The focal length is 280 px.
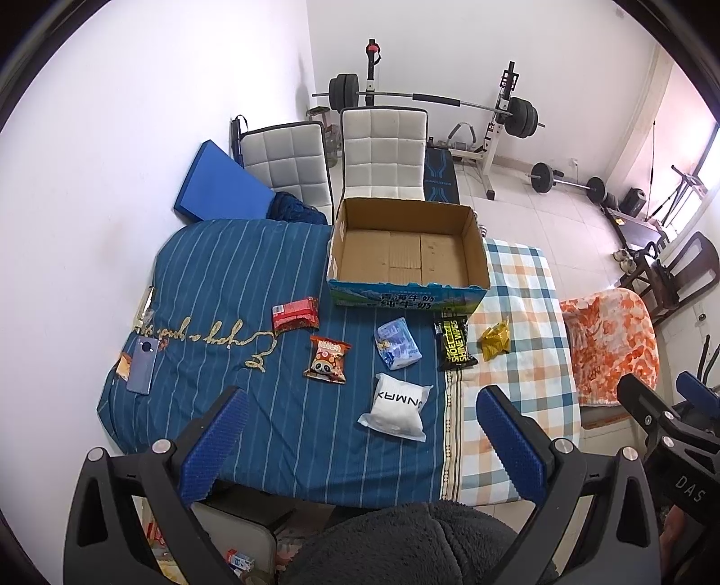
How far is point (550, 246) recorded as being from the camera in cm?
171.1

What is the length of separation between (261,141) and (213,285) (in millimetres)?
736

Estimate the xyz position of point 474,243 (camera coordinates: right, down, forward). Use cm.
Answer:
(28.1, -15.6, 63.7)

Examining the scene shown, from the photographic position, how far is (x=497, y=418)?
0.105 m

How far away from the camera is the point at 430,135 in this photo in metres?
2.006

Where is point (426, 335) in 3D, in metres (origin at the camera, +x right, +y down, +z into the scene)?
(0.145, 0.067, 0.609)

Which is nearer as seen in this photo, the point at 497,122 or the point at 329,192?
the point at 329,192

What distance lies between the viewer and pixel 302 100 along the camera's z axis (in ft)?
5.278

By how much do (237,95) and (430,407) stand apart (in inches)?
55.01

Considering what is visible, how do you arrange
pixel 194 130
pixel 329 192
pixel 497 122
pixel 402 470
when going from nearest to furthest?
pixel 402 470 → pixel 194 130 → pixel 329 192 → pixel 497 122

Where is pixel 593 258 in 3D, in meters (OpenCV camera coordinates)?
(1.934, -0.396, 1.676)

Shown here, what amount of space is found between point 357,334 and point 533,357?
1.416 feet

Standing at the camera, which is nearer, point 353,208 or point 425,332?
point 425,332

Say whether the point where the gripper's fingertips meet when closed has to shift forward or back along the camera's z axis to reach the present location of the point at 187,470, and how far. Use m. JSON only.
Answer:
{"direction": "back", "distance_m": 0.062}

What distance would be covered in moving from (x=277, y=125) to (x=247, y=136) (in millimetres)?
141

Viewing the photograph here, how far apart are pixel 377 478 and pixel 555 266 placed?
189.6cm

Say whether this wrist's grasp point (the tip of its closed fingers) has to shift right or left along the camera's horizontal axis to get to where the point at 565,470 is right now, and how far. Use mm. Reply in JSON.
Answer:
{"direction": "right", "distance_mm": 70}

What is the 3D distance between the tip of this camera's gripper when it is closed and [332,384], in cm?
45.5

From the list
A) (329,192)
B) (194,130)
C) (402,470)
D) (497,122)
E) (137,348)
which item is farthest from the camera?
(497,122)

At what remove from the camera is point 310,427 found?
1.701ft

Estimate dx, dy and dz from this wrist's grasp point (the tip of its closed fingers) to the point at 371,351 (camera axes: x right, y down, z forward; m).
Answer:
(0.022, 0.065, 0.465)

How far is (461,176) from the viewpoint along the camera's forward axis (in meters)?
2.068

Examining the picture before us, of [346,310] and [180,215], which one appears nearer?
[346,310]

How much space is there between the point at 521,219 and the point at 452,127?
96.1 cm

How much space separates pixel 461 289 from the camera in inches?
21.34

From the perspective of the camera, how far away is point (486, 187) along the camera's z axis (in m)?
1.984

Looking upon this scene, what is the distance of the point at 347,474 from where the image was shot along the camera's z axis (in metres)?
0.472
